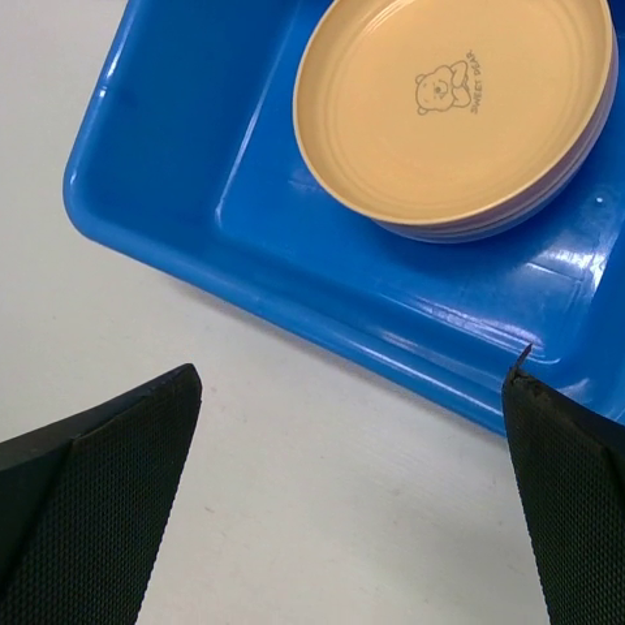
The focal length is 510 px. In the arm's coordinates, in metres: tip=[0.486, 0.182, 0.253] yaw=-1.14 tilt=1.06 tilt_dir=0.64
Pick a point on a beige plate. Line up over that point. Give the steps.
Beige plate: pixel (436, 107)
Spot straight below the gripper: (438, 383)
Gap right in the picture ≈ -0.010 m
Gap up in the picture ≈ 0.176 m
Picture right, in the arm's axes = (cos(yaw), sin(yaw)) = (cos(-1.14), sin(-1.14)) = (0.418, -0.909)
Picture up, in the arm's axes = (-sin(yaw), cos(yaw)) = (0.909, 0.418)
Move = gap right × picture right + gap up × picture up = -0.010 × (0.418, -0.909) + 0.176 × (0.909, 0.418) = (0.156, 0.083) m
Goal = tip + move = (0.486, 0.182) + (0.156, 0.083) = (0.642, 0.265) m
Length of the move = √(0.156² + 0.083²) = 0.177 m
Already lined up (within 0.02 m)? 0.177 ≥ 0.02, so no
